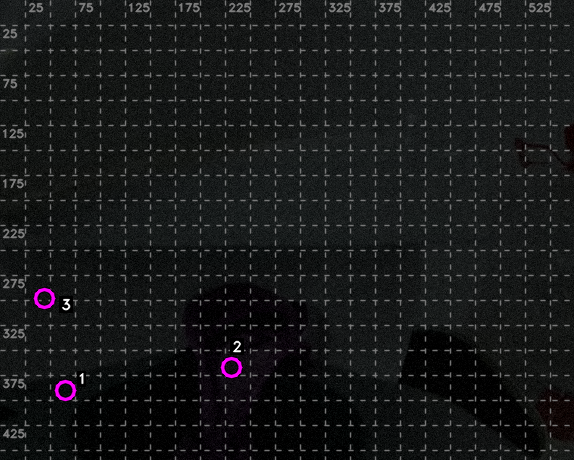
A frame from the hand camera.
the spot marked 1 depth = 2.5 cm
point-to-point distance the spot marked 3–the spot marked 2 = 20.6 cm
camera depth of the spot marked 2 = 6.0 cm
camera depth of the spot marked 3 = 10.7 cm
